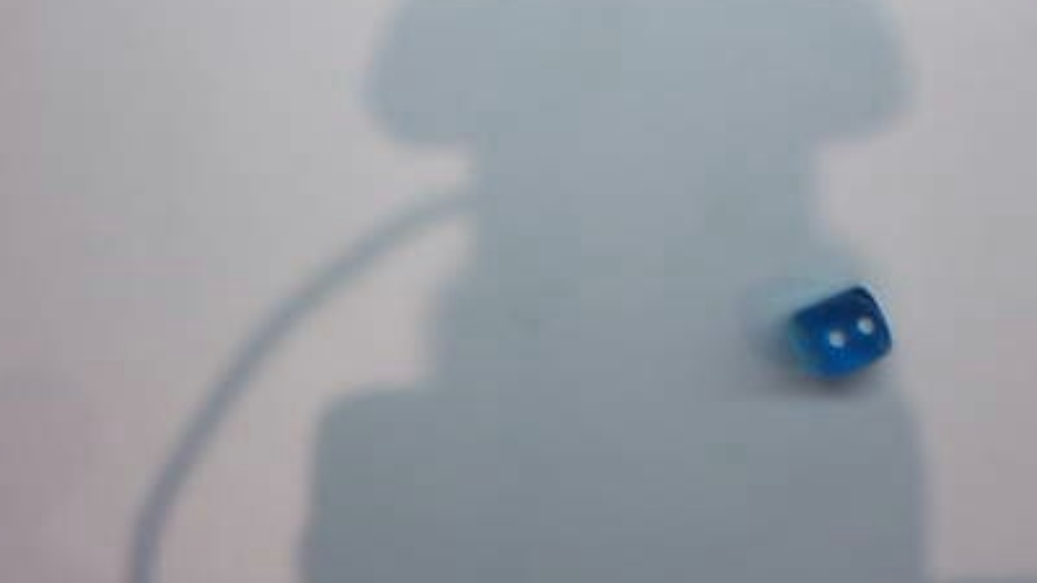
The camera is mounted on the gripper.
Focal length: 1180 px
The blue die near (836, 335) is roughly 1.3 cm across.
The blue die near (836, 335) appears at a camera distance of 17.6 cm.
